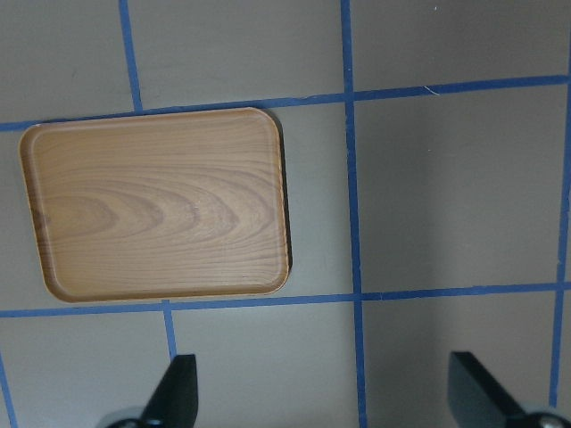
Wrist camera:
Compute the depth of the spot at (12,225) in camera coordinates. [millimetres] Answer: 521
Check whether the distance from the camera to the spot at (518,273) exceeds 350mm. Write 1 for yes and 0 for no. Answer: 1
How far back is the spot at (48,340) relative to the spot at (413,35), as seen by the camera in millimetres? Answer: 102
does the camera sit more than 800mm from the spot at (67,63)
Write 1 for yes and 0 for no. Answer: 0
